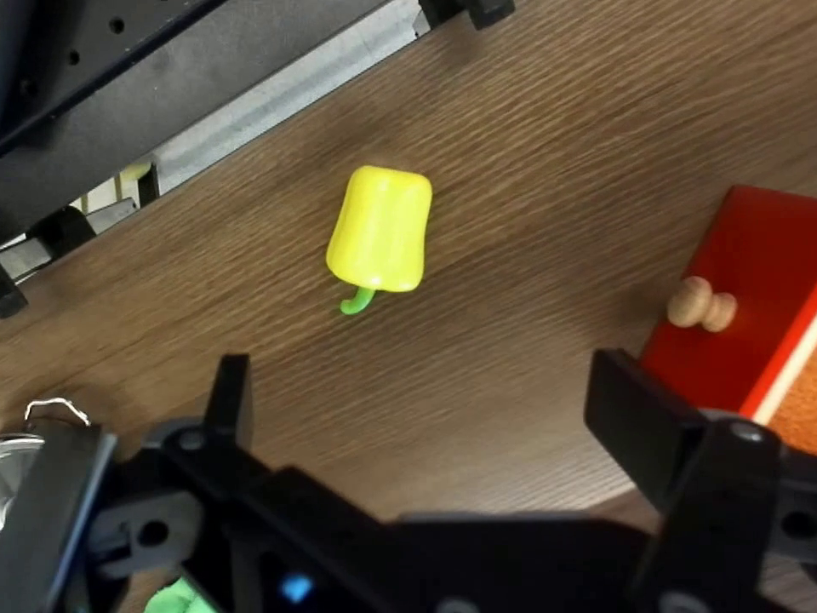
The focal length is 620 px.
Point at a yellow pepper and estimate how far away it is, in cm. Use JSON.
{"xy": [379, 231], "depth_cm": 30.2}
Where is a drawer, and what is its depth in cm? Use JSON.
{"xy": [776, 255], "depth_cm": 26.3}
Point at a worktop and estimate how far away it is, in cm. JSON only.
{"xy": [444, 408], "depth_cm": 36.1}
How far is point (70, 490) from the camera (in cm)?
9.7
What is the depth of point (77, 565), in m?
0.085
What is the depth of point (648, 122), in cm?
30.5
